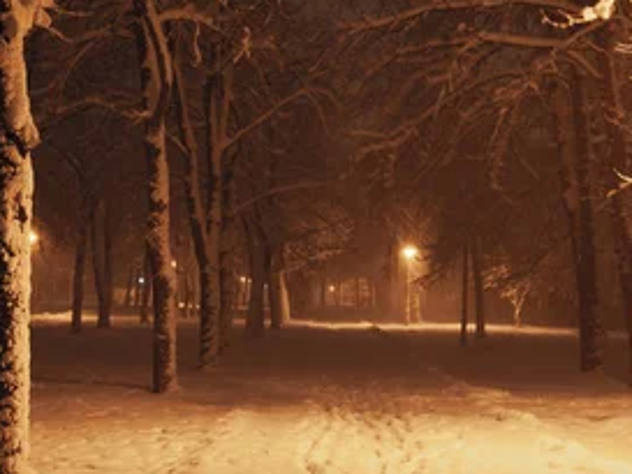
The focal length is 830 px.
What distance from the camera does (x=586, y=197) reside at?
731 inches

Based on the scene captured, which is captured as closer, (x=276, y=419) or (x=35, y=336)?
(x=276, y=419)

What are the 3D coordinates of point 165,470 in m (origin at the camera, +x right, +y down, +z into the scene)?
(-1.59, 2.49, 8.81)

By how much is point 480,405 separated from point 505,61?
26.7ft

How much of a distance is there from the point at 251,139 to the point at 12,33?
20.2 metres

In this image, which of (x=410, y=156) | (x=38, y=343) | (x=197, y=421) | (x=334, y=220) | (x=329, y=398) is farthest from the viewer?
(x=334, y=220)

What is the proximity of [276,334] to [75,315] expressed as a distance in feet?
28.0

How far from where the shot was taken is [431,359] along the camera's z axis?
25203mm

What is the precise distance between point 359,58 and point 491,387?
7.49m

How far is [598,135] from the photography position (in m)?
20.0

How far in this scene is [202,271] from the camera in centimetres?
2013

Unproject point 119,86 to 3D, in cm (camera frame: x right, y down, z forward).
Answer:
(-640, -491, 2833)

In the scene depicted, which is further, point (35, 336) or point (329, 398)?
point (35, 336)

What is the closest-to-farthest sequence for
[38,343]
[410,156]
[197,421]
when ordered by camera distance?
[197,421]
[410,156]
[38,343]

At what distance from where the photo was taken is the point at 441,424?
1193 cm

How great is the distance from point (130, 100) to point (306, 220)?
21694mm

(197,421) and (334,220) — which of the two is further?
(334,220)

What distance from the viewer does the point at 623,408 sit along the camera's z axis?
44.1 feet

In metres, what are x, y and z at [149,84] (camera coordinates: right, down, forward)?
(-3.06, -2.82, 15.96)

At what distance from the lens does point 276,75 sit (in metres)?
28.5

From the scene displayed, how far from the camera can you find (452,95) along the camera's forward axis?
47.7 ft

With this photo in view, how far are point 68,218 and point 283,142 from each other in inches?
512

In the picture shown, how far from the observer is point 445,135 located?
61.0 ft
